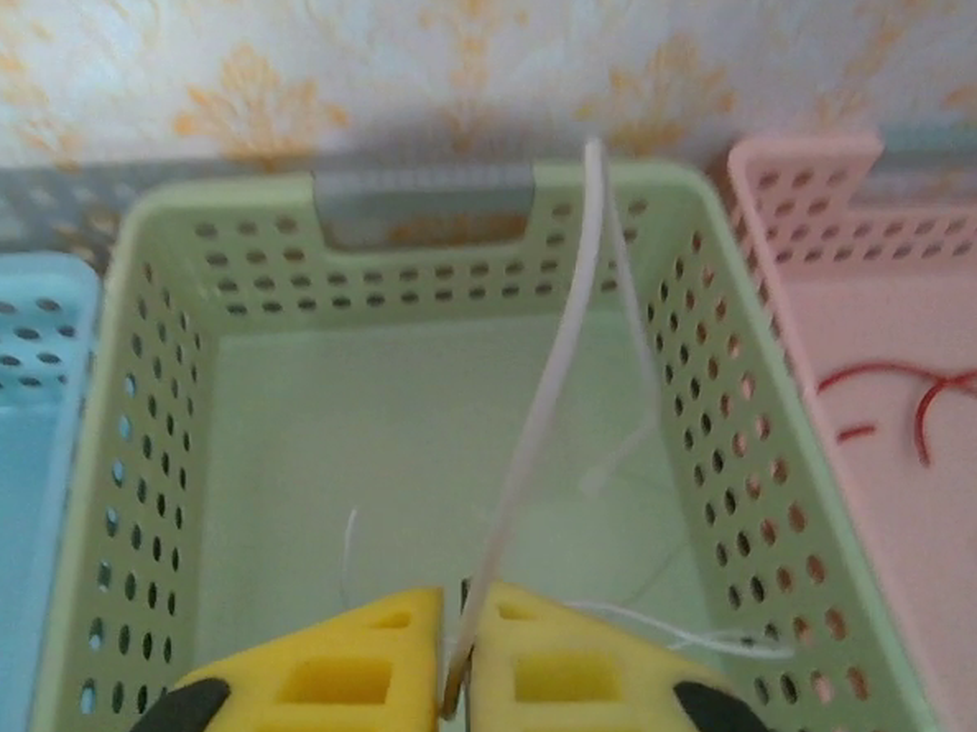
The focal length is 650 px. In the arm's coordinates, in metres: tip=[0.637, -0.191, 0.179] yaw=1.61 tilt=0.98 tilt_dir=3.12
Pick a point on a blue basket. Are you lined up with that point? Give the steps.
Blue basket: at (10, 318)
Where the gripper would land if lowered vertically: (420, 689)
Gap right in the image: about -0.146 m
Gap up in the image: about 0.112 m
Image right, in the arm's axes = (cos(yaw), sin(yaw)) = (cos(1.61), sin(1.61)) = (-0.039, 0.999)
Image up, in the arm's axes = (-sin(yaw), cos(yaw)) = (-0.999, -0.039)
Move = gap right * image right + gap up * image up = -0.146 * (-0.039, 0.999) + 0.112 * (-0.999, -0.039) = (-0.106, -0.150) m
New position = tip + move = (0.637, -0.191) + (-0.106, -0.150) = (0.531, -0.341) m
Length of the move = sqrt((-0.106)^2 + (-0.150)^2) = 0.184 m
Lined up (within 0.02 m)? 0.184 >= 0.02, so no
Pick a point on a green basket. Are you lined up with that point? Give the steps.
Green basket: at (291, 380)
Where the gripper would land if lowered vertically: (420, 689)
Gap right in the image: about -0.057 m
Gap up in the image: about 0.120 m
Image right, in the arm's axes = (cos(yaw), sin(yaw)) = (cos(1.61), sin(1.61)) = (-0.039, 0.999)
Image up, in the arm's axes = (-sin(yaw), cos(yaw)) = (-0.999, -0.039)
Move = gap right * image right + gap up * image up = -0.057 * (-0.039, 0.999) + 0.120 * (-0.999, -0.039) = (-0.118, -0.062) m
New position = tip + move = (0.637, -0.191) + (-0.118, -0.062) = (0.519, -0.253) m
Length of the move = sqrt((-0.118)^2 + (-0.062)^2) = 0.133 m
Lined up (within 0.02 m)? 0.133 >= 0.02, so no
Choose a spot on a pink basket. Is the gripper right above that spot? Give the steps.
Pink basket: at (862, 282)
Where the gripper would land if lowered vertically: (420, 689)
Gap right in the image: about 0.213 m
Gap up in the image: about 0.178 m
Image right, in the arm's axes = (cos(yaw), sin(yaw)) = (cos(1.61), sin(1.61)) = (-0.039, 0.999)
Image up, in the arm's axes = (-sin(yaw), cos(yaw)) = (-0.999, -0.039)
Move = gap right * image right + gap up * image up = 0.213 * (-0.039, 0.999) + 0.178 * (-0.999, -0.039) = (-0.186, 0.206) m
New position = tip + move = (0.637, -0.191) + (-0.186, 0.206) = (0.451, 0.015) m
Length of the move = sqrt((-0.186)^2 + 0.206^2) = 0.278 m
Lined up (within 0.02 m)? 0.278 >= 0.02, so no
